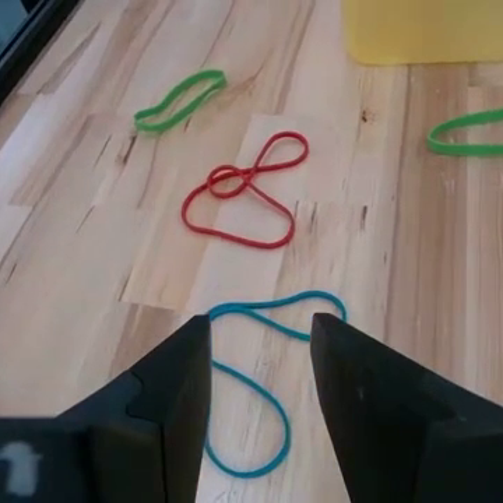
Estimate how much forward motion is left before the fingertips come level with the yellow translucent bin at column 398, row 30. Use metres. Roughly 0.214 m
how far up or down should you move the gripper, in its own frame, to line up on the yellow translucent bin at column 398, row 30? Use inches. Up: 3.6 in
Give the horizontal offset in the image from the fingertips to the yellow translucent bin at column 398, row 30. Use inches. Right: 3.8 in
